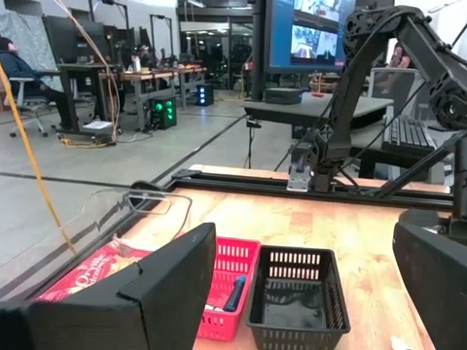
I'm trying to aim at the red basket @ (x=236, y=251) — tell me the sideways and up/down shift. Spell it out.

left: seven centimetres, down: twenty-one centimetres

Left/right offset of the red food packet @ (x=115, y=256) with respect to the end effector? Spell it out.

left: twenty-five centimetres

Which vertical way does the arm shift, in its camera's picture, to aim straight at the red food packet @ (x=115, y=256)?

down

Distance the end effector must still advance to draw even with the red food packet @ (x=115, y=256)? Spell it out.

thirty centimetres

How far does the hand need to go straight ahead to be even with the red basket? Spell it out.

thirty-two centimetres

